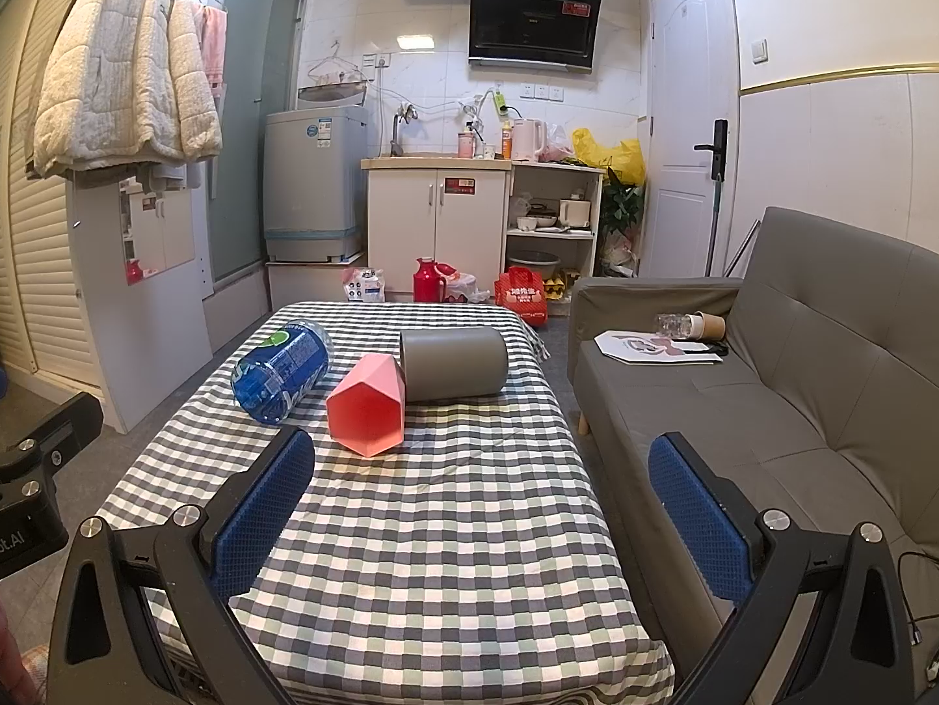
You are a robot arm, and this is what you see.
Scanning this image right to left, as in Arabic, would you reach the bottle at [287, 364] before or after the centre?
after
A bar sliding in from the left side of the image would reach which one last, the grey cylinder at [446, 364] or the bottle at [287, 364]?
the grey cylinder
